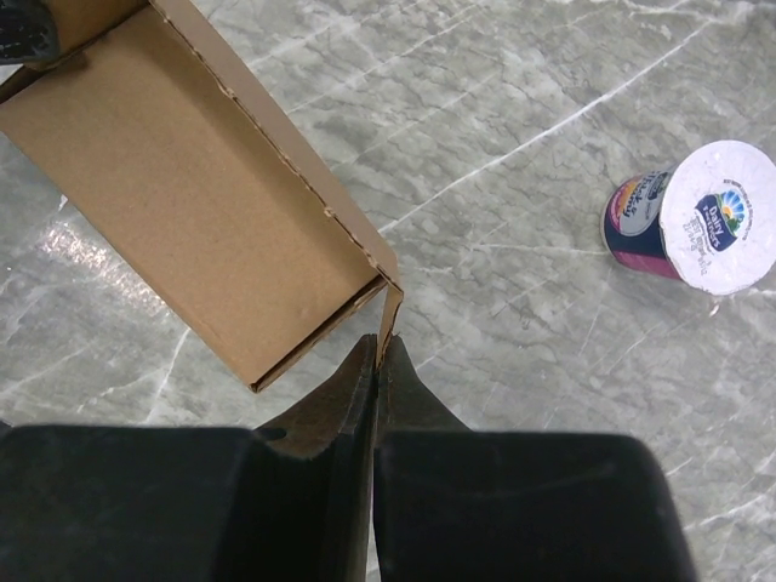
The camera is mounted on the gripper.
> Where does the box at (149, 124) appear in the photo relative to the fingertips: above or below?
In the photo, the box at (149, 124) is above the fingertips.
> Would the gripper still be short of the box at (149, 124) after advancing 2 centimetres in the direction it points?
Yep
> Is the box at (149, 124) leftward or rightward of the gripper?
Left, that's it.
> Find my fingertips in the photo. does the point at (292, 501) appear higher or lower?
The point at (292, 501) is lower in the photo.
